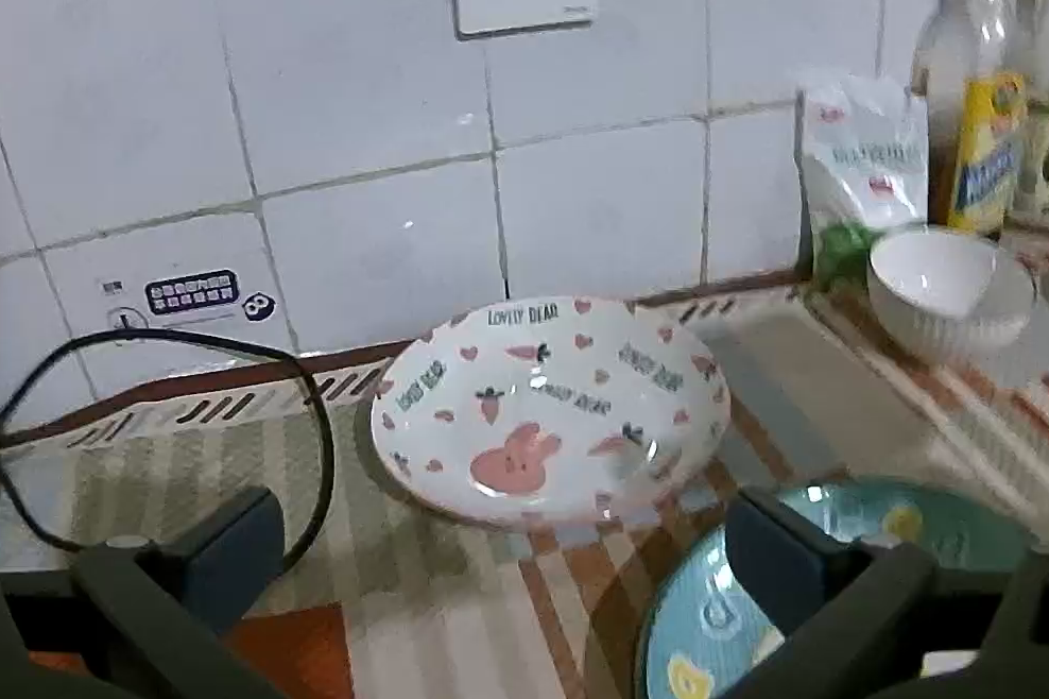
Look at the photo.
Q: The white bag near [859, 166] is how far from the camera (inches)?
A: 21.3 inches
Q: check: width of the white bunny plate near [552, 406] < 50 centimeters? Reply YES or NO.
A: YES
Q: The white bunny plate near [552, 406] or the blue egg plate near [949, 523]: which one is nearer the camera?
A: The blue egg plate
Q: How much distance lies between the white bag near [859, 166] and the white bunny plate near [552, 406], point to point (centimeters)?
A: 29.7 centimeters
